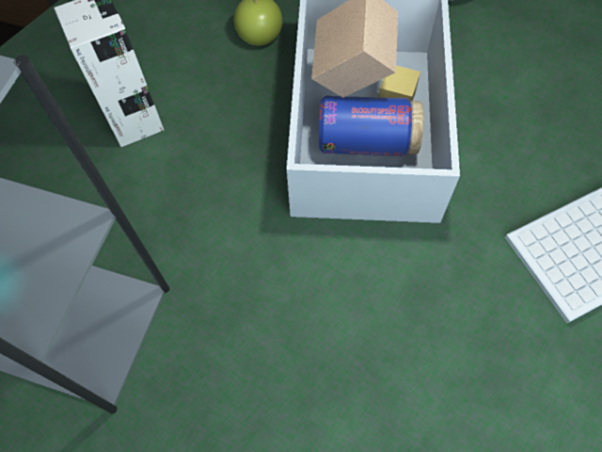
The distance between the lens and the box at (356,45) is 28.3 inches.
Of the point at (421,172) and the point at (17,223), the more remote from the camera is the point at (421,172).
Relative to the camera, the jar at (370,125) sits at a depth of 30.8 inches.
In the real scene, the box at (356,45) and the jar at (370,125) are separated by 4.3 inches, point to point.
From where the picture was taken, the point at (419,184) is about 28.1 inches away.
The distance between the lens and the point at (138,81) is 30.5 inches.
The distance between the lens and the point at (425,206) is 30.0 inches.
